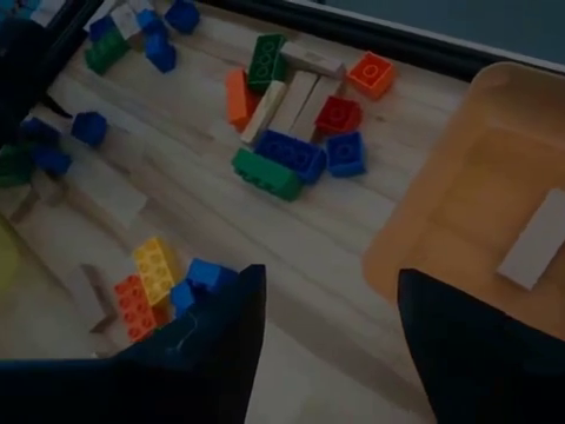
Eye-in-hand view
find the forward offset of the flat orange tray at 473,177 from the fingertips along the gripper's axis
211 mm
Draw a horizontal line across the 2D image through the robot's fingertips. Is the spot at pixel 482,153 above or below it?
above
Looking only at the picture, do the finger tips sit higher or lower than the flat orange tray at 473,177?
lower
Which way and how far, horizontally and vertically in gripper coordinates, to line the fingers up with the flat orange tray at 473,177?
132 mm to the right and 26 mm down
